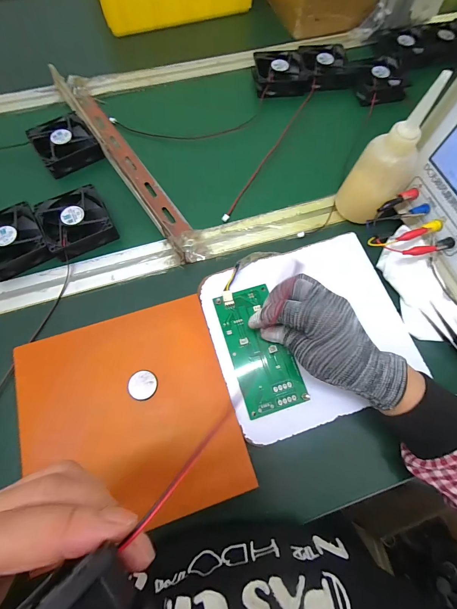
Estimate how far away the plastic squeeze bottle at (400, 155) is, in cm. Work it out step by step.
Edge pixels: (450, 70), (349, 221)
Actual size ≈ 20.7 cm
Size in pixels = √((450 - 349)² + (221 - 70)²) = 182 px
Focal length ≈ 280 px
Distance from the camera = focal length · actual size / size in pixels = 280 · 20.7 / 182 = 31.8 cm
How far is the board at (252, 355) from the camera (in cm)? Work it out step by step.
Edge pixels: (240, 290), (280, 410)
Actual size ≈ 13.6 cm
Size in pixels = √((280 - 240)² + (410 - 290)²) = 126 px
Distance from the camera = focal length · actual size / size in pixels = 280 · 13.6 / 126 = 30.2 cm
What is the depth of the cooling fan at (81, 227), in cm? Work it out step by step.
Edge pixels: (44, 238), (108, 210)
Actual size ≈ 9.0 cm
Size in pixels = √((108 - 44)² + (238 - 210)²) = 70 px
Distance from the camera = focal length · actual size / size in pixels = 280 · 9.0 / 70 = 36.0 cm
